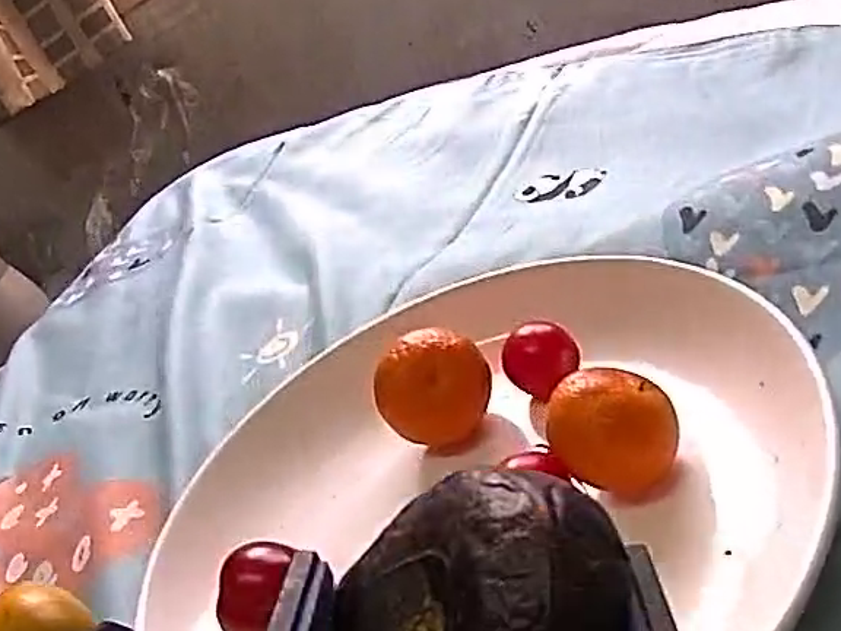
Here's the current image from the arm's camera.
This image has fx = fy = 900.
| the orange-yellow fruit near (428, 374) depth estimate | 34.3 cm. |
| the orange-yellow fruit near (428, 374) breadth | 4.6 cm. |
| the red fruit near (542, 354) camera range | 34.6 cm. |
